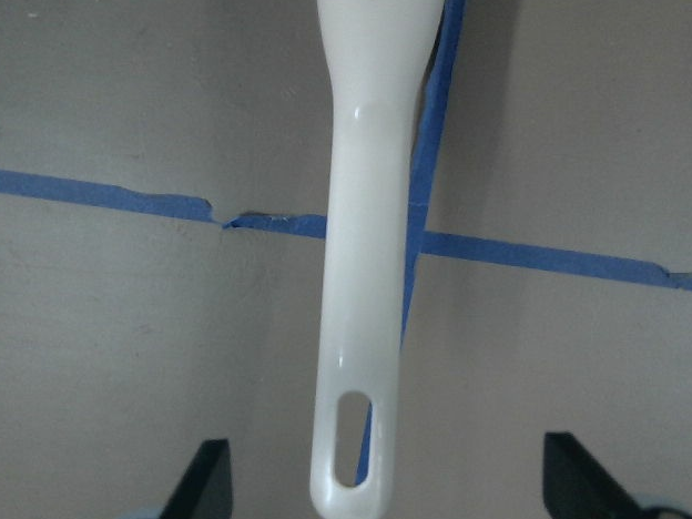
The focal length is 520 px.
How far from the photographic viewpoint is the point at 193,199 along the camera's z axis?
0.702 feet

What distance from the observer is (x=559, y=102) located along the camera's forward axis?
0.196 m

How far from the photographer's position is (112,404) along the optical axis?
24.7cm

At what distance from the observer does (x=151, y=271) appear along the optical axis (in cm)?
22.5

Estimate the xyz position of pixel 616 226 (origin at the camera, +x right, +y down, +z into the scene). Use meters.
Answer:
(0.110, -0.013, 0.209)

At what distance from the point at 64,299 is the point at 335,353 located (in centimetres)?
15.3

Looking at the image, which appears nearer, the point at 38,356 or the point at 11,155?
the point at 11,155

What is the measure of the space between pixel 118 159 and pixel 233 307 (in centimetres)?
7.8

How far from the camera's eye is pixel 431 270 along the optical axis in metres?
0.218

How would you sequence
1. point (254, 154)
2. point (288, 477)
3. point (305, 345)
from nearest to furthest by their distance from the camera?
point (254, 154) → point (305, 345) → point (288, 477)

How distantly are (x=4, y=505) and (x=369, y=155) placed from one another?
27.7 centimetres

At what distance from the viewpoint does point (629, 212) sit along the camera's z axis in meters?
0.207

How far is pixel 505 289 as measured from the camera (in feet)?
0.721

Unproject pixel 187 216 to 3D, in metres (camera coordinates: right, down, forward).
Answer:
(-0.066, -0.018, 0.216)

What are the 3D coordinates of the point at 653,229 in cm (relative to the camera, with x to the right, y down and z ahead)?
(12.5, -1.2, 20.9)

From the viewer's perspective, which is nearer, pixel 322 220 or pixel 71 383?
pixel 322 220

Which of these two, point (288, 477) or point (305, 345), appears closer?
point (305, 345)

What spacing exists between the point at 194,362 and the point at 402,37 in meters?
0.169

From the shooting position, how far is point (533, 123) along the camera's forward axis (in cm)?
19.8

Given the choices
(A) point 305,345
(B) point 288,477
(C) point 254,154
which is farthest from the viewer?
(B) point 288,477

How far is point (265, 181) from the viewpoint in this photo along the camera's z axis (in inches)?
8.28

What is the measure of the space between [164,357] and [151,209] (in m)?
0.070
